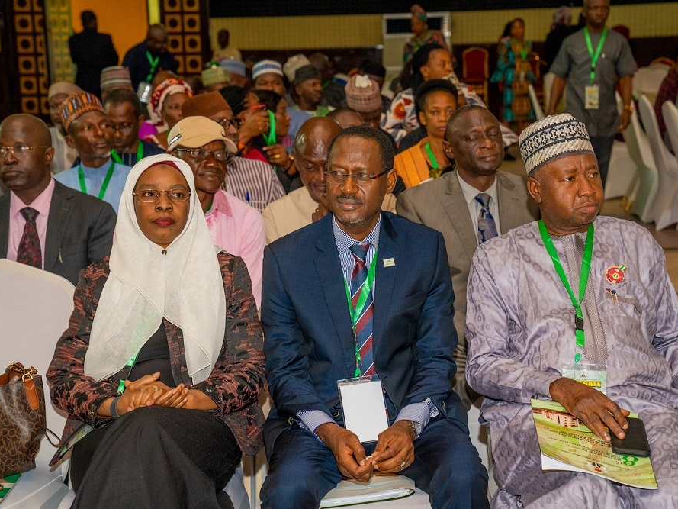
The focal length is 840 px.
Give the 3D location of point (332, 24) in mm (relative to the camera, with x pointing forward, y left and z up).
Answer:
(17377, 142, 4789)

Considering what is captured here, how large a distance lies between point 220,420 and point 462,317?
3.84ft

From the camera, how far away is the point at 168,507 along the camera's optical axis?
7.72ft

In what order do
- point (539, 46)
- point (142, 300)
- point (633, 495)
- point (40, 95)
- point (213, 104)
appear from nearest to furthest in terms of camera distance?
point (633, 495)
point (142, 300)
point (213, 104)
point (40, 95)
point (539, 46)

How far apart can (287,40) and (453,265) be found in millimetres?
14742

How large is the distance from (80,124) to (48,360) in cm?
195

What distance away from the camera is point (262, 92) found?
6.22 m

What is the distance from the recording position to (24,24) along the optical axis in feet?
43.3

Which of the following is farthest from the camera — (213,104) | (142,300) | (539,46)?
(539,46)

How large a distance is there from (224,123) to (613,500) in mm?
3290

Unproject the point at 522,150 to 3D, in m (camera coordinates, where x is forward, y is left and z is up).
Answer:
(2.85, -0.63, 0.35)

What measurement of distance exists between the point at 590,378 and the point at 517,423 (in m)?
0.26

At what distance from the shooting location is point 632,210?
8760 millimetres

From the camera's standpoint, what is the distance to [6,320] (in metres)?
2.91

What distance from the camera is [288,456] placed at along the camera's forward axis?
2.53 metres

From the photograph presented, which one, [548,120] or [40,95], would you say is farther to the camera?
[40,95]

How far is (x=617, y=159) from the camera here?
928cm

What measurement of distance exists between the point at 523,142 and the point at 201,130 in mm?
1571

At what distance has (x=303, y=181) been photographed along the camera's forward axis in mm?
4000

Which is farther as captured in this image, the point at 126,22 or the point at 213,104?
the point at 126,22

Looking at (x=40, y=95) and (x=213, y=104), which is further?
(x=40, y=95)

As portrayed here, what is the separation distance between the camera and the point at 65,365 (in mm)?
2688

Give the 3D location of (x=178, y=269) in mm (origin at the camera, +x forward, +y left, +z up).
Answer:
(2816, 539, -51)
